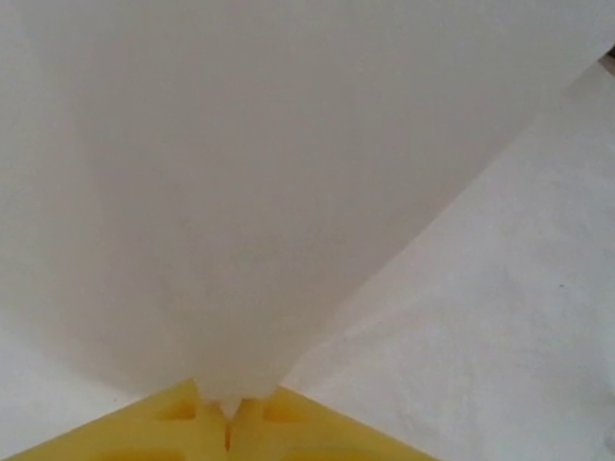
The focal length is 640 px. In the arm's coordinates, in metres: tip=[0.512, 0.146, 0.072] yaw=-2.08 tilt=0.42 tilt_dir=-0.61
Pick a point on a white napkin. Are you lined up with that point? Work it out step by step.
White napkin: at (227, 75)
Spot straight below the gripper: (227, 382)
Error right in the image ≈ 0.000 m
Error up in the image ≈ 0.051 m
Image right, in the arm's axes = (cos(yaw), sin(yaw)) = (cos(-2.08), sin(-2.08)) = (-0.487, -0.873)
Image up, in the arm's axes = (-sin(yaw), cos(yaw)) = (0.873, -0.487)
Move = error right × image right + error up × image up = 0.000 × (-0.487, -0.873) + 0.051 × (0.873, -0.487) = (0.045, -0.025) m
Target = tip + move = (0.512, 0.146) + (0.045, -0.025) = (0.557, 0.121) m
Distance to move = √(0.045² + (-0.025)²) = 0.051 m
Lined up (within 0.02 m)? 0.051 ≥ 0.02, so no
